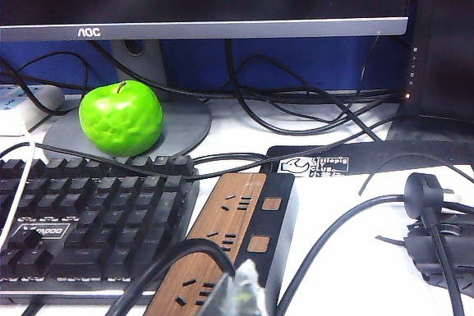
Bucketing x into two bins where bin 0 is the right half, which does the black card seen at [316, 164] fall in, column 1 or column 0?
Column 0
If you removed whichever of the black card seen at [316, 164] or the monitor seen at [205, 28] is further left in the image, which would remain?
The black card
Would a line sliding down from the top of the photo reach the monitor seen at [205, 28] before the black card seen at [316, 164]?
Yes
